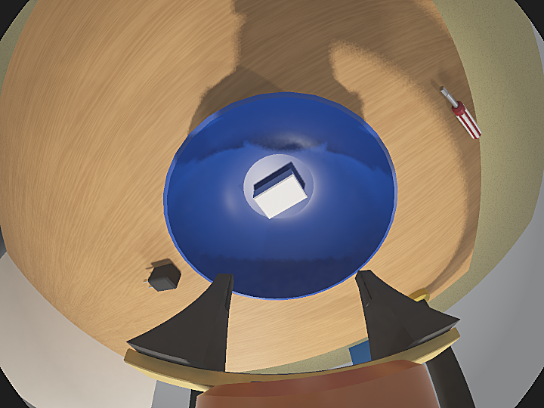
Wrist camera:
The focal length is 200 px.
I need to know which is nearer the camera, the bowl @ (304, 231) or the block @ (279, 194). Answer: the block
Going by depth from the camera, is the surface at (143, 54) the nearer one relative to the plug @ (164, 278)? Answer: yes
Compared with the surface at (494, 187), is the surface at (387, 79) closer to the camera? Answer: yes
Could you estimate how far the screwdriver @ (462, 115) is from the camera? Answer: 5.4 inches
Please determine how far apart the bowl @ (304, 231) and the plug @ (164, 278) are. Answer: 7.3 inches
